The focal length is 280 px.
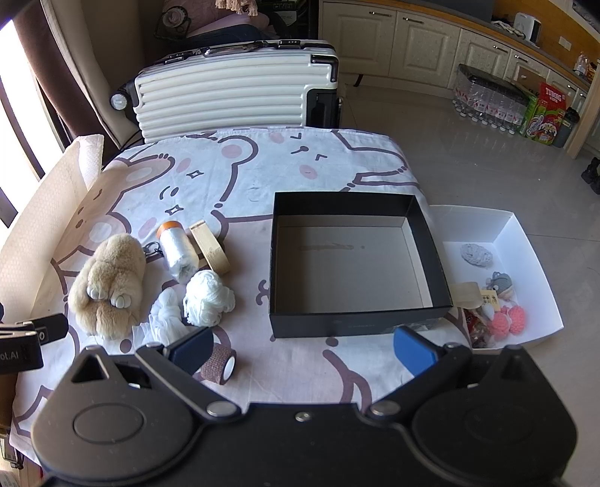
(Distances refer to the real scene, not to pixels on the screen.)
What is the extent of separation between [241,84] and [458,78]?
1.239 metres

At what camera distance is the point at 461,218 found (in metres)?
0.575

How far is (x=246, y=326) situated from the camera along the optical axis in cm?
33.6

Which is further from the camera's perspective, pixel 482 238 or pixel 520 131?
pixel 520 131

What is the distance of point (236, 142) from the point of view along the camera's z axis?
56.4cm

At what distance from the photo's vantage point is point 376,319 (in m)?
0.286

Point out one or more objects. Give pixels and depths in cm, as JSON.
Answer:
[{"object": "black box", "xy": [351, 262], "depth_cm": 39.0}, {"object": "worktop", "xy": [261, 172], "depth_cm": 50.6}]

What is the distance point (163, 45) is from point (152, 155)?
0.443 meters

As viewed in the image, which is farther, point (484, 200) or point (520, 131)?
point (520, 131)

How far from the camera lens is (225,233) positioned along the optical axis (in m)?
0.419

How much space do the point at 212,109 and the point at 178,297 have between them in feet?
1.464

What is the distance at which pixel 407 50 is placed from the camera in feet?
3.456

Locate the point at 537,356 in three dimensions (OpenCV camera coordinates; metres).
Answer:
(0.515, 0.215, 0.434)

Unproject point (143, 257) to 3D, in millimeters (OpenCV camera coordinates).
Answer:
(-238, -3, 360)

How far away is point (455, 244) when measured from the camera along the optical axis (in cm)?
61.6

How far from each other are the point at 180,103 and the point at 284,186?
13.59 inches

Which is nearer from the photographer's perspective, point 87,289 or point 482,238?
point 87,289

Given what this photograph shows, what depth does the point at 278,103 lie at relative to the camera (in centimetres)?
55.3
